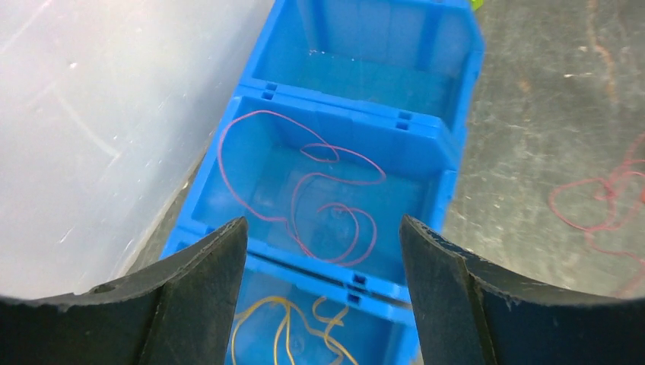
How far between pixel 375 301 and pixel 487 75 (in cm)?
34.0

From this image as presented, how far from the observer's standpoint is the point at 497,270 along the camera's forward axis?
0.089 metres

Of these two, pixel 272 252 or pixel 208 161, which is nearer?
pixel 272 252

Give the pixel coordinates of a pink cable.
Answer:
(359, 183)

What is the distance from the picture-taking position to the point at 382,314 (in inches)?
9.97

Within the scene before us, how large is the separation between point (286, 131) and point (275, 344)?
234 millimetres

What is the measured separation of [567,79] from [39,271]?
0.632 meters

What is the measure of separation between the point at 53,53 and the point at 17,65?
0.024 m

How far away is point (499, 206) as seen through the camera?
0.378 metres

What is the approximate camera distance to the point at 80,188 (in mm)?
311

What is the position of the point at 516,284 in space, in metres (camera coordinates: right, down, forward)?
(0.045, 0.024, 0.077)

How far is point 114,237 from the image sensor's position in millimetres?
374

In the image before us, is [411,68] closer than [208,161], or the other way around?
[208,161]

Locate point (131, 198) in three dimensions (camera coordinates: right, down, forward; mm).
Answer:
(-224, 19, 372)

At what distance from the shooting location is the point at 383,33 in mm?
396

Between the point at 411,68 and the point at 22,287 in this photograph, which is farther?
the point at 411,68

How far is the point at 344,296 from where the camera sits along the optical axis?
0.260 m

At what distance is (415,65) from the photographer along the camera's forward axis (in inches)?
17.02
